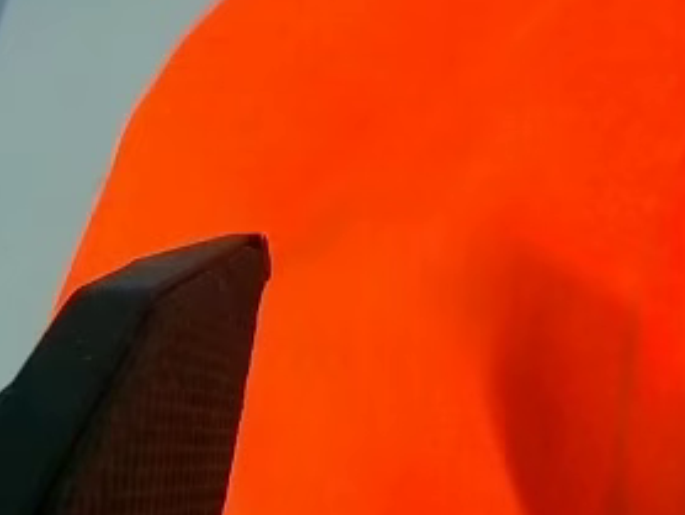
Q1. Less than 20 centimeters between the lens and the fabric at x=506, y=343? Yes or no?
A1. Yes.

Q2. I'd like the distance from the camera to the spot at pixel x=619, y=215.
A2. 14.9 centimeters.

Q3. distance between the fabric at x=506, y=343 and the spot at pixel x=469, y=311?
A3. 1.0 centimeters.

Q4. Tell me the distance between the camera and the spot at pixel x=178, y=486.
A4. 8.0 centimeters.

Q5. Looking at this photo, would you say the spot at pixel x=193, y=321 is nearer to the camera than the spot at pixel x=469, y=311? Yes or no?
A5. Yes.

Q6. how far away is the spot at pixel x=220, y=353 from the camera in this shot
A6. 9.2 centimeters.

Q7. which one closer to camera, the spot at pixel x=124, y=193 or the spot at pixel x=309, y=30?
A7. The spot at pixel x=309, y=30.

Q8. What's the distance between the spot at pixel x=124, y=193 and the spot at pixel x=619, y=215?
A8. 19.3 centimeters.

